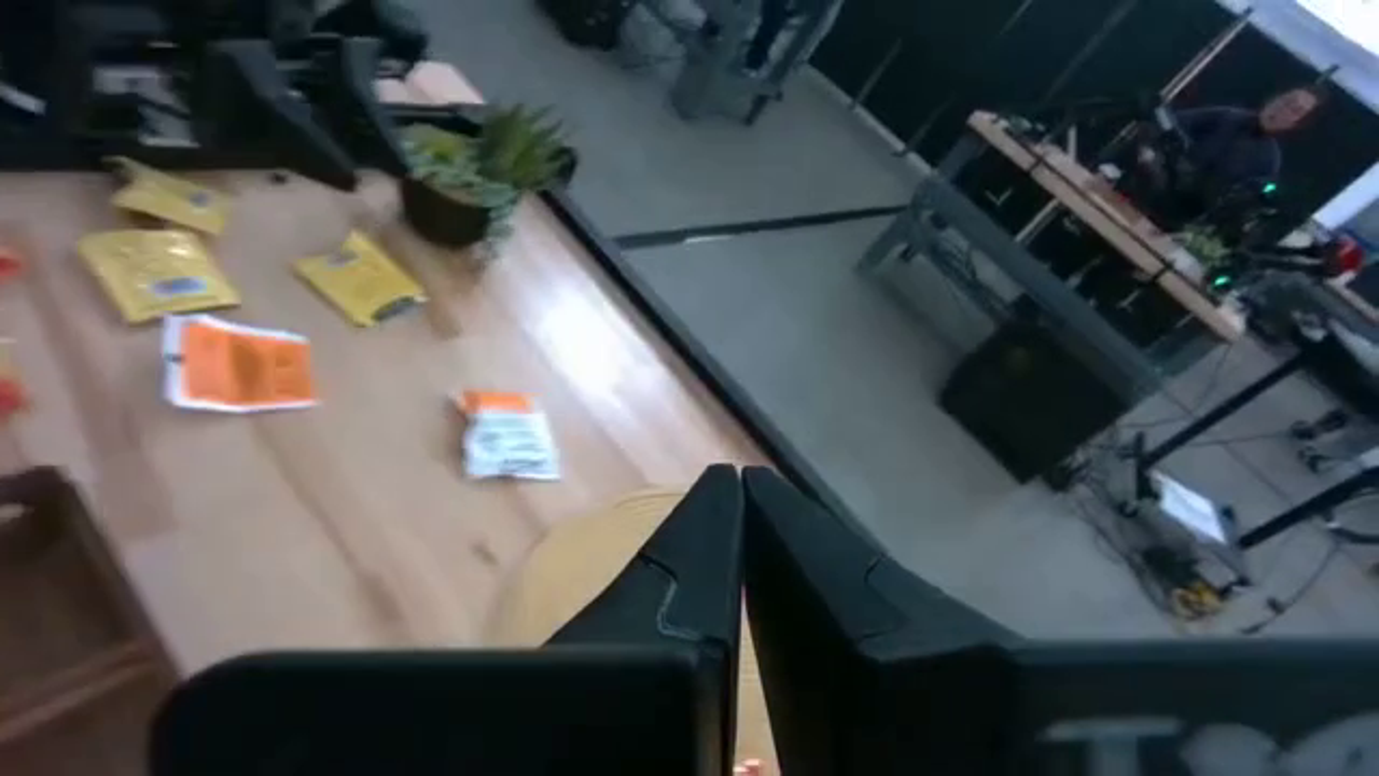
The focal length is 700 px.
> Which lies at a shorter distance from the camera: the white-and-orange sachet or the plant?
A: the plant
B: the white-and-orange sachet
B
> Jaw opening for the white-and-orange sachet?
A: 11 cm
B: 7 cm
B
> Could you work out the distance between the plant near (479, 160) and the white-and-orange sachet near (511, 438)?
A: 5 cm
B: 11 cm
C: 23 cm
C
